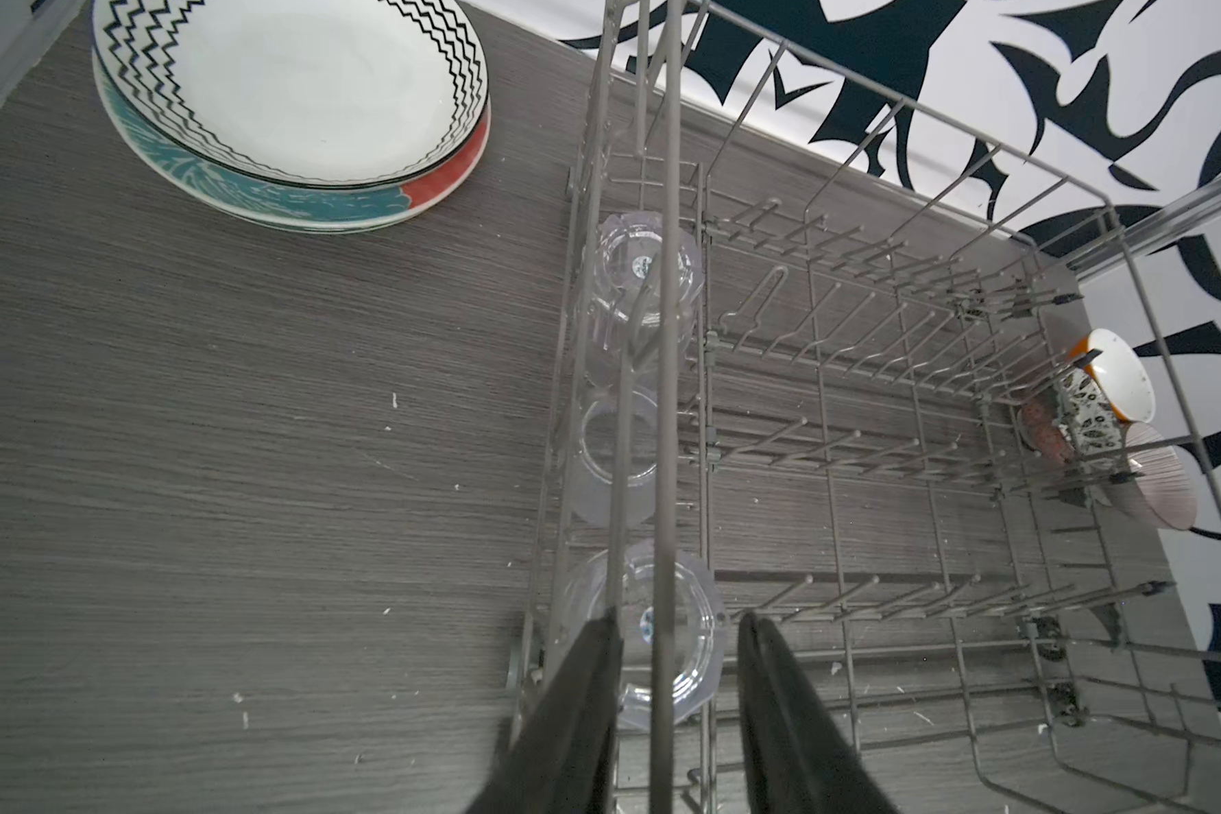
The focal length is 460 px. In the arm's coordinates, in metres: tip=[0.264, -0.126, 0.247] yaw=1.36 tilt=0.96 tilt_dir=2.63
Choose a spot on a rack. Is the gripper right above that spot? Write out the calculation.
Rack: at (857, 492)
Spot straight below the gripper: (529, 624)
Offset right in the picture ~ 0.274 m
Offset up in the picture ~ 0.099 m
Picture right, in the arm's axes = (cos(yaw), sin(yaw)) = (cos(1.36), sin(1.36)) = (0.209, 0.978)
Picture up, in the arm's axes = (-sin(yaw), cos(yaw)) = (-0.978, 0.209)
Move = offset right * picture right + offset up * picture up = 0.274 * (0.209, 0.978) + 0.099 * (-0.978, 0.209) = (-0.040, 0.289) m
New position = tip + move = (0.264, -0.126) + (-0.040, 0.289) = (0.224, 0.163) m
Length of the move = sqrt((-0.040)**2 + 0.289**2) = 0.292 m
Lined up (within 0.02 m)? 0.292 >= 0.02, so no
